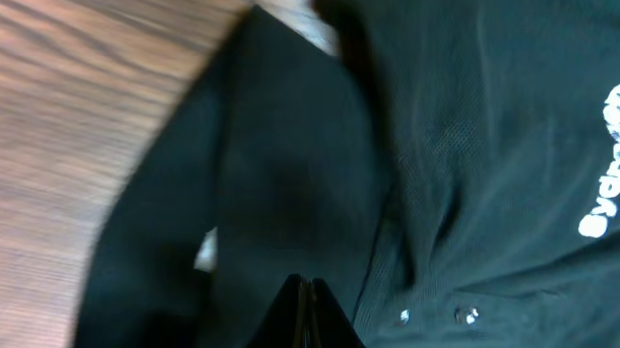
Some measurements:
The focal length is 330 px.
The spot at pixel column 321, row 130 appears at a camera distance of 12.8 centimetres.
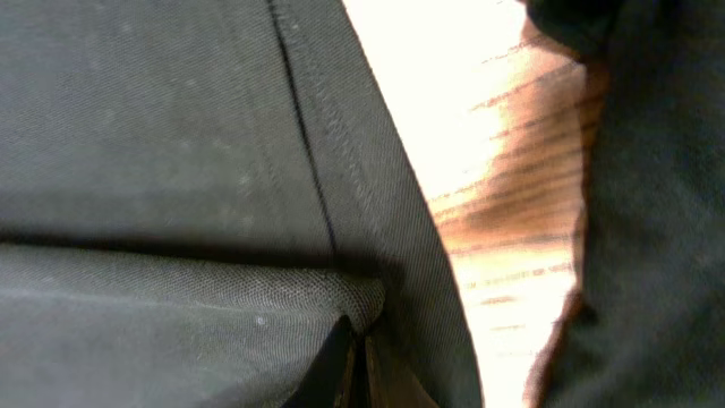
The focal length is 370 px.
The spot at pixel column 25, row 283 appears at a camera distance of 15.6 centimetres.
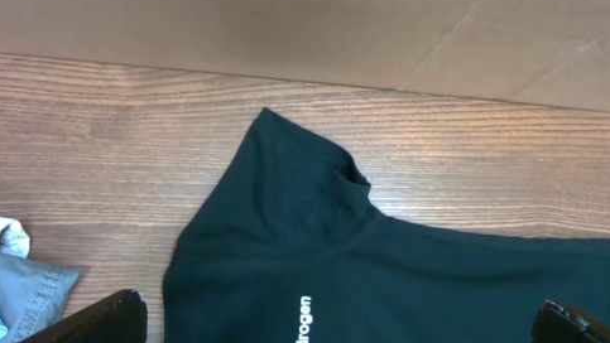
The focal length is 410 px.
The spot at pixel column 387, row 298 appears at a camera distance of 40.5 centimetres.
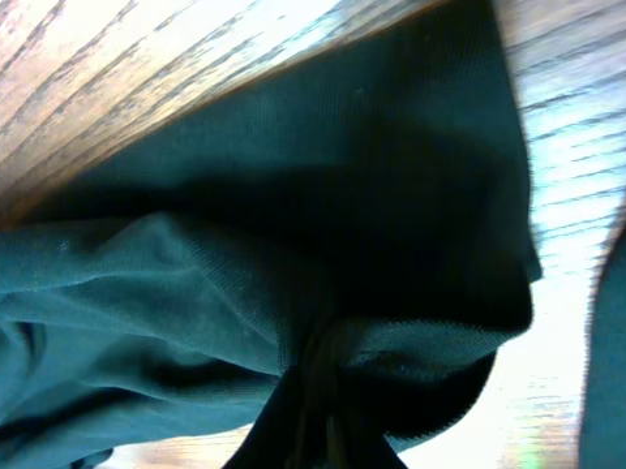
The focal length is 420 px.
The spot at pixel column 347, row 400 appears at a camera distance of 7.3 centimetres.
